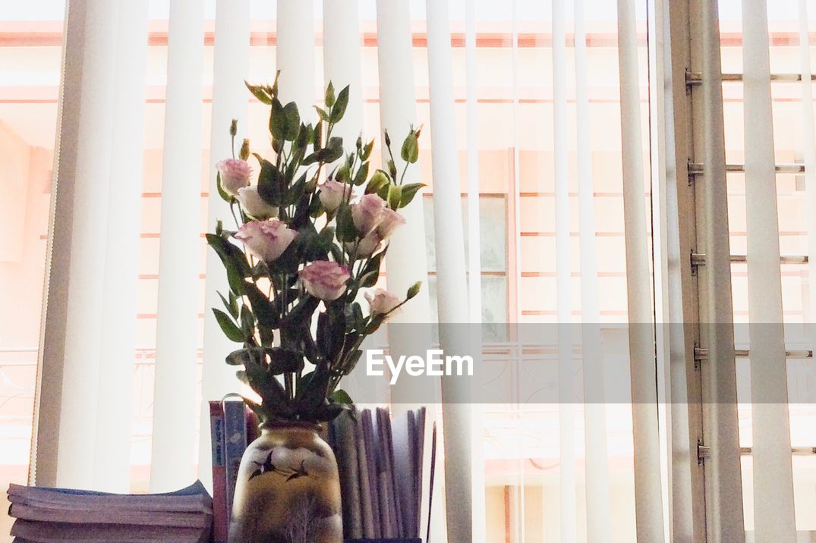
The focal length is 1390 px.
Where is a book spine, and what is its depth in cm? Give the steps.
Pixel: (218, 472)
Opposite edges: (215, 401), (222, 541)
Span in pixels = √((222 − 215)² + (541 − 401)²) = 140 px
True span ≈ 16.9 cm
Depth = focal length × true span ÷ span in pixels = 1390 × 16.9 ÷ 140 = 167.8 cm
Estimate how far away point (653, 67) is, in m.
2.16
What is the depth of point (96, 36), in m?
2.07
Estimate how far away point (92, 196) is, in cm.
201.6
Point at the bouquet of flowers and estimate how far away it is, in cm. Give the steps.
Pixel: (305, 257)
Opposite edges: (291, 420), (329, 86)
Span in pixels = √((329 − 291)² + (420 − 86)²) = 336 px
True span ≈ 39.8 cm
Depth = focal length × true span ÷ span in pixels = 1390 × 39.8 ÷ 336 = 164.6 cm
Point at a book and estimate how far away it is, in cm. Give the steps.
Pixel: (114, 500)
Opposite edges: (7, 495), (211, 500)
Span in pixels = √((211 − 7)² + (500 − 495)²) = 204 px
True span ≈ 23.8 cm
Depth = focal length × true span ÷ span in pixels = 1390 × 23.8 ÷ 204 = 162.2 cm
